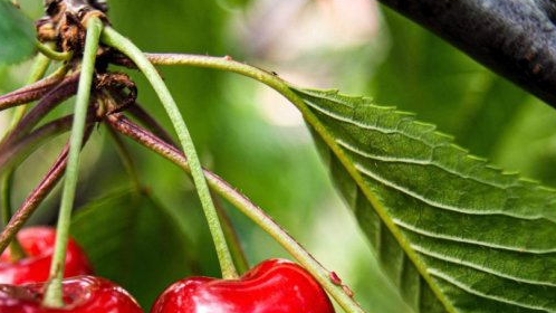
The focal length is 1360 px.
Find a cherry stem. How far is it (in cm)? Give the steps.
Location: (73, 163)
Edges: (50, 306), (95, 16)
Apparent span = sqrt((95 - 50)**2 + (306 - 16)**2) = 293 px
Actual span ~ 3.6 cm
Depth = focal length * actual span / apparent span = 1360 * 3.6 / 293 = 16.7 cm
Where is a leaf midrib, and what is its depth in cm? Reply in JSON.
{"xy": [410, 249], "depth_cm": 20.8}
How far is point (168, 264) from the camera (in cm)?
25.6
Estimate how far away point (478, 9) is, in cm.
19.9
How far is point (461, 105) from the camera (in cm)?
28.3
